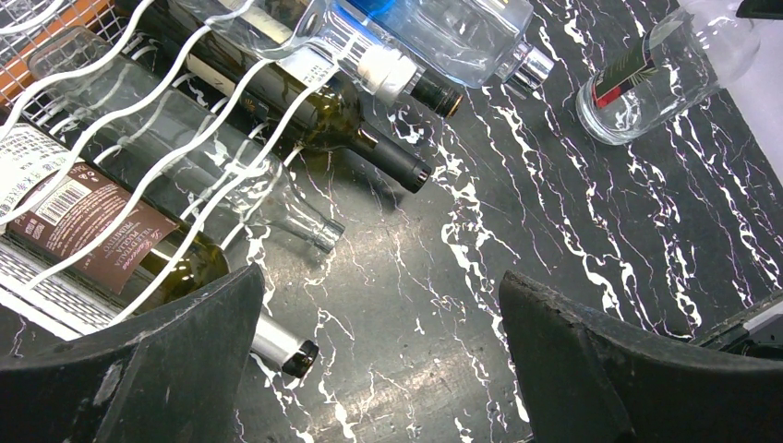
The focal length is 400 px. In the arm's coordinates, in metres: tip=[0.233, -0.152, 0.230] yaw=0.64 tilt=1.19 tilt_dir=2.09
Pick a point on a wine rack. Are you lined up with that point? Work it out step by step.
Wine rack: at (58, 302)
Where the gripper would land if lowered vertically: (311, 314)
Gap right in the image ≈ -0.142 m
Gap up in the image ≈ -0.006 m, ignoring height (the point only appears above the landing spot because of the viewpoint)
Image right, in the arm's axes = (cos(yaw), sin(yaw)) = (cos(0.64), sin(0.64)) = (0.802, 0.597)
Image up, in the arm's axes = (-sin(yaw), cos(yaw)) = (-0.597, 0.802)
Move = gap right × image right + gap up × image up = -0.142 × (0.802, 0.597) + (-0.006) × (-0.597, 0.802) = (-0.110, -0.090) m
Target = tip + move = (0.233, -0.152) + (-0.110, -0.090) = (0.123, -0.242) m
Distance to move = √((-0.110)² + (-0.090)²) = 0.142 m
Lined up (within 0.02 m)? 0.142 ≥ 0.02, so no
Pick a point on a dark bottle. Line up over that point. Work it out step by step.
Dark bottle: at (327, 125)
Where the gripper would land if lowered vertically: (311, 314)
Gap right in the image ≈ -0.002 m
Gap up in the image ≈ 0.153 m
Image right, in the arm's axes = (cos(yaw), sin(yaw)) = (cos(0.64), sin(0.64)) = (0.802, 0.597)
Image up, in the arm's axes = (-sin(yaw), cos(yaw)) = (-0.597, 0.802)
Move = gap right × image right + gap up × image up = -0.002 × (0.802, 0.597) + 0.153 × (-0.597, 0.802) = (-0.093, 0.122) m
Target = tip + move = (0.233, -0.152) + (-0.093, 0.122) = (0.140, -0.030) m
Distance to move = √((-0.093)² + 0.122²) = 0.153 m
Already lined up (within 0.02 m)? 0.153 ≥ 0.02, so no
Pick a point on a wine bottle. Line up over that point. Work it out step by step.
Wine bottle: at (55, 228)
Where the gripper would land if lowered vertically: (311, 314)
Gap right in the image ≈ -0.168 m
Gap up in the image ≈ 0.042 m
Image right, in the arm's axes = (cos(yaw), sin(yaw)) = (cos(0.64), sin(0.64)) = (0.802, 0.597)
Image up, in the arm's axes = (-sin(yaw), cos(yaw)) = (-0.597, 0.802)
Move = gap right × image right + gap up × image up = -0.168 × (0.802, 0.597) + 0.042 × (-0.597, 0.802) = (-0.160, -0.067) m
Target = tip + move = (0.233, -0.152) + (-0.160, -0.067) = (0.073, -0.219) m
Distance to move = √((-0.160)² + (-0.067)²) = 0.173 m
Already lined up (within 0.02 m)? 0.173 ≥ 0.02, so no
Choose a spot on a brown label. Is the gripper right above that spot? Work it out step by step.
Brown label: at (79, 208)
Where the gripper would land if lowered vertically: (311, 314)
Gap right in the image ≈ -0.157 m
Gap up in the image ≈ 0.056 m
Image right, in the arm's axes = (cos(yaw), sin(yaw)) = (cos(0.64), sin(0.64)) = (0.802, 0.597)
Image up, in the arm's axes = (-sin(yaw), cos(yaw)) = (-0.597, 0.802)
Move = gap right × image right + gap up × image up = -0.157 × (0.802, 0.597) + 0.056 × (-0.597, 0.802) = (-0.159, -0.049) m
Target = tip + move = (0.233, -0.152) + (-0.159, -0.049) = (0.074, -0.201) m
Distance to move = √((-0.159)² + (-0.049)²) = 0.166 m
Lined up (within 0.02 m)? 0.166 ≥ 0.02, so no
